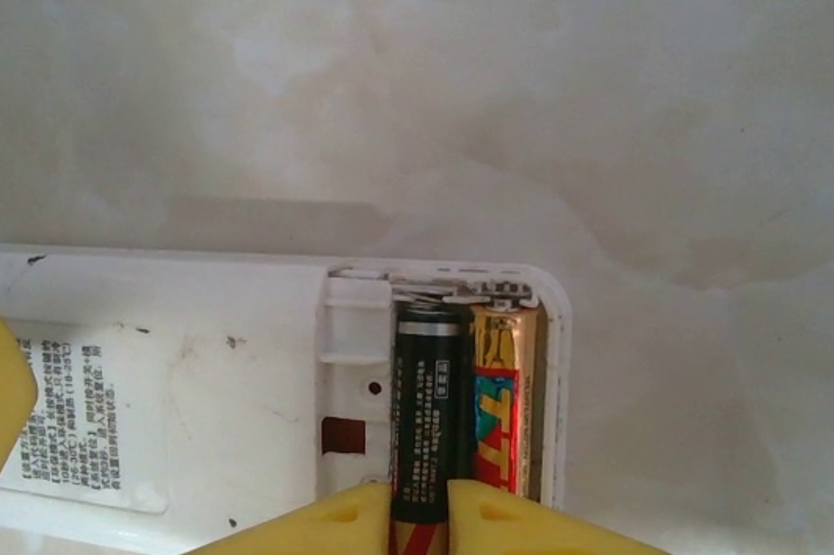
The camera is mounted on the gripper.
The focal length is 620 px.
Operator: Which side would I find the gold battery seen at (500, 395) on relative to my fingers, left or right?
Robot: right
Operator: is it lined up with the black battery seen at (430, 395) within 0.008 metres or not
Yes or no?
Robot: no
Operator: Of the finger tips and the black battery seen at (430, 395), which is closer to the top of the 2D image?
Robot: the black battery seen at (430, 395)
